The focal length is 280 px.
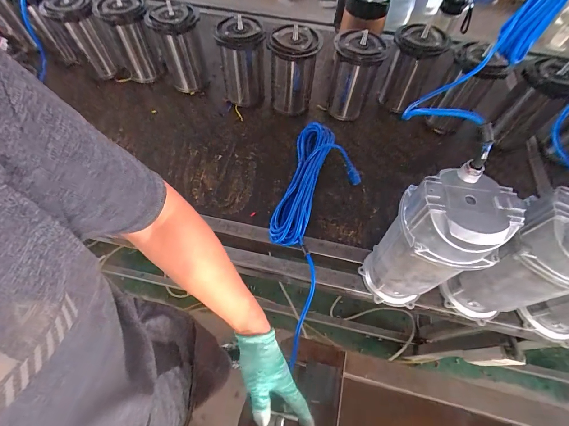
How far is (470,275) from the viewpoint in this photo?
1.603ft

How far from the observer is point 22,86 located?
0.651 feet

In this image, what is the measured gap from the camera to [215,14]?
1158 millimetres

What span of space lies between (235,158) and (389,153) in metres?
0.43

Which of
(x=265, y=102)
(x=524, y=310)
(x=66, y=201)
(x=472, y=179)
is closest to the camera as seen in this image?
(x=66, y=201)

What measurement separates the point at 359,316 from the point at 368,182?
0.81 m

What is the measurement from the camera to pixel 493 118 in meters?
0.79

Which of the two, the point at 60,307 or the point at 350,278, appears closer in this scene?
the point at 60,307

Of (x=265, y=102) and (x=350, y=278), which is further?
(x=265, y=102)

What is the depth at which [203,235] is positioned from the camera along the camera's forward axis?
39.4 centimetres

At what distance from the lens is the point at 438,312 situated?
57.6 centimetres

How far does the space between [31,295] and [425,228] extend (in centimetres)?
39.8

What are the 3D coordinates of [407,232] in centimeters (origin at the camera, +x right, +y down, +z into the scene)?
(17.4, 2.8, 39.3)

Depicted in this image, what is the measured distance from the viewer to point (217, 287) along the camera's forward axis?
1.318ft

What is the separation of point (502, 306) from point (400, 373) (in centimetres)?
21.4

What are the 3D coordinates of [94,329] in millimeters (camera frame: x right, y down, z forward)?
(-165, 101, 241)

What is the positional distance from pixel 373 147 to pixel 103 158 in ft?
2.23

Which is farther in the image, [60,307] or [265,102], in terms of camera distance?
[265,102]

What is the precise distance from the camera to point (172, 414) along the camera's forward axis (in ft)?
1.21

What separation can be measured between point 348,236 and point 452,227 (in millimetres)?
321

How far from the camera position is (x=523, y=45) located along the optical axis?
50.6cm

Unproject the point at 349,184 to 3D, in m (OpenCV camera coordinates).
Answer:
(0.172, -0.074, 0.735)

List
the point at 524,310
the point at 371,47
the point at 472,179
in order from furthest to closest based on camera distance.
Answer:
the point at 371,47 → the point at 524,310 → the point at 472,179
